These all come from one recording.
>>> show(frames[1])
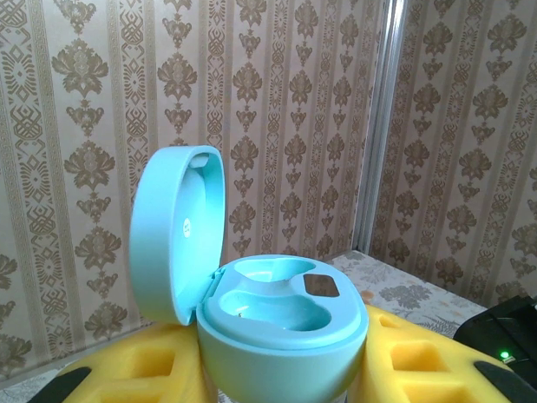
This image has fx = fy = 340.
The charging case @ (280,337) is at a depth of 6.2 cm.
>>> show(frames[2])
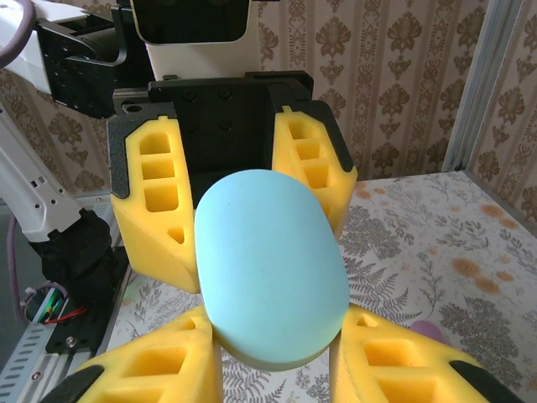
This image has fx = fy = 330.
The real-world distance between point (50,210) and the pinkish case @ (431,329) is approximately 49.6 cm.
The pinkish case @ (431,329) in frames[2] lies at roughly 41.2 cm from the camera.
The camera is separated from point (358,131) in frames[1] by 90.1 cm.
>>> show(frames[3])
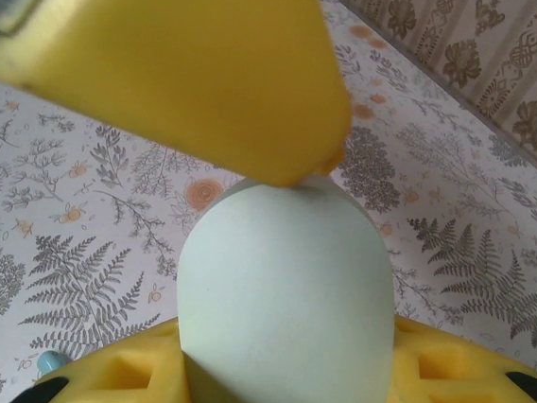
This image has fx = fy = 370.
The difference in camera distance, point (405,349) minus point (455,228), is -31.5 cm.
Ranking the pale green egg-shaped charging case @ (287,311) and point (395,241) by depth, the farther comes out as point (395,241).
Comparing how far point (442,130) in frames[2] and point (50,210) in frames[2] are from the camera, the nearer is point (50,210) in frames[2].
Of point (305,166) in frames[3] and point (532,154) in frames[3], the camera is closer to point (305,166) in frames[3].
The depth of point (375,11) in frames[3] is 65.4 cm.
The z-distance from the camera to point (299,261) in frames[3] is 6.7 cm.
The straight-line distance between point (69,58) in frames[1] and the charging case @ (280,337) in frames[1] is 52.6 cm.
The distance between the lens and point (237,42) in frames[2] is 15.7 cm.
